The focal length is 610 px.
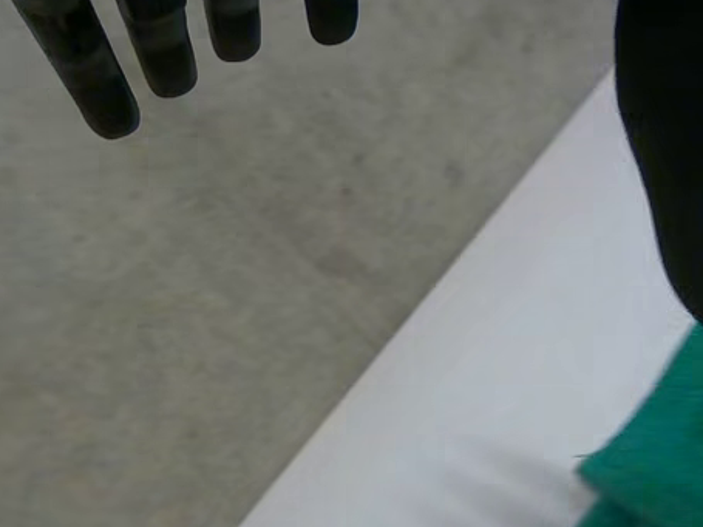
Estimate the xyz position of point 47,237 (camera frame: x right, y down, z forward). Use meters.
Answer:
(-0.298, -0.026, 0.589)

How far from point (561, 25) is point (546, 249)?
410 millimetres

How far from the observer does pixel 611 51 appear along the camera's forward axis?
823 millimetres

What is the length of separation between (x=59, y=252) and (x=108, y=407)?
16.0 centimetres

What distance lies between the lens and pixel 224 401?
2.078ft

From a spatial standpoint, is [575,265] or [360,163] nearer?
[575,265]

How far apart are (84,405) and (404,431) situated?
1.049 feet

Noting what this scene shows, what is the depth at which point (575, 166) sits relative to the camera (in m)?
0.647

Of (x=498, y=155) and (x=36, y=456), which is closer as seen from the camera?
(x=36, y=456)

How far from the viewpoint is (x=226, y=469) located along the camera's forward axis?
62.9 centimetres

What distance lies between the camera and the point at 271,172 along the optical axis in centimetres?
66.4

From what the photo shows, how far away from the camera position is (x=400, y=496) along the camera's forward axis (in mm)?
423

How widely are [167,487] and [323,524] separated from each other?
210 mm

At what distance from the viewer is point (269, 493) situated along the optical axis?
0.628 m

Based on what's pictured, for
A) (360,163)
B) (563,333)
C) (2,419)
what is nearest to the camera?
(563,333)

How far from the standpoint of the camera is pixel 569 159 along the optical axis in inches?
26.54

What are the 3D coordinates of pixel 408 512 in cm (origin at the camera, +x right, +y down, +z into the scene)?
(3.8, 16.5, 40.0)

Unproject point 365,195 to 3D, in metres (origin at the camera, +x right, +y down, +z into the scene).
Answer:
(0.016, -0.078, 0.697)

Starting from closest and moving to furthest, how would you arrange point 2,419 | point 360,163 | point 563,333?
point 563,333, point 2,419, point 360,163

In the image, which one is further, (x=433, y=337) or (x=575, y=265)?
(x=433, y=337)

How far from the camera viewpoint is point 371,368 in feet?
2.198

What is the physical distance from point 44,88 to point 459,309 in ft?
1.526

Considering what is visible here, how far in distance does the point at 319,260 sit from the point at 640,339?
38.5cm
